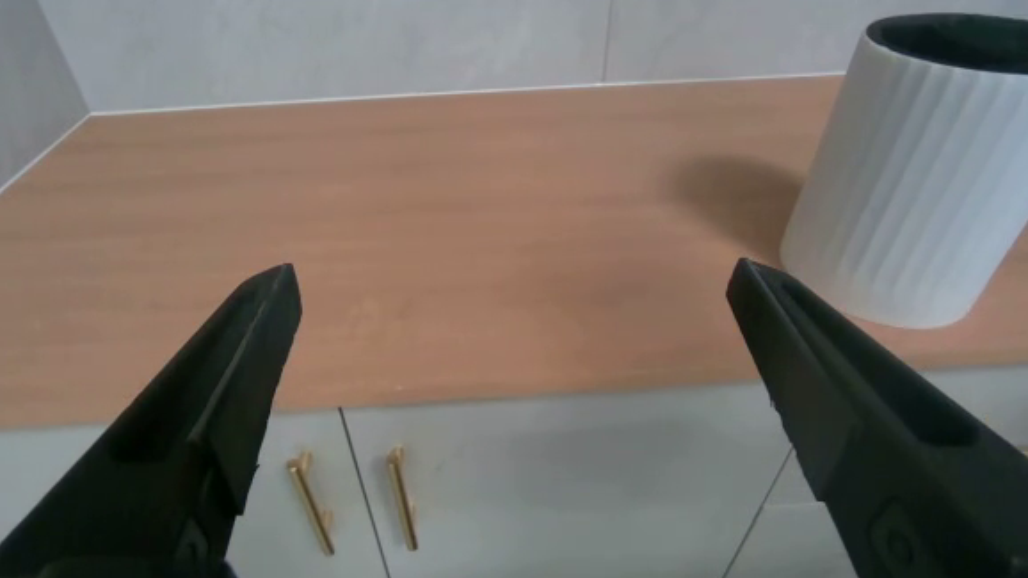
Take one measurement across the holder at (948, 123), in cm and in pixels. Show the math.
True size ~ 24.0 cm
Opposite edges: (874, 320), (990, 16)
Size in the image = sqrt((990 - 874)**2 + (320 - 16)**2) = 325 px
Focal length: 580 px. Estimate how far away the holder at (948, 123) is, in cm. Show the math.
Depth = focal length * true size / size in the image = 580 * 24.0 / 325 = 42.8 cm
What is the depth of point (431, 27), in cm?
82.9
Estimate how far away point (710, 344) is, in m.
0.44
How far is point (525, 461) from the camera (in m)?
0.50
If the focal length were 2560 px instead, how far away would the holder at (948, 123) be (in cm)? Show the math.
Depth = focal length * true size / size in the image = 2560 * 24.0 / 325 = 189.0 cm
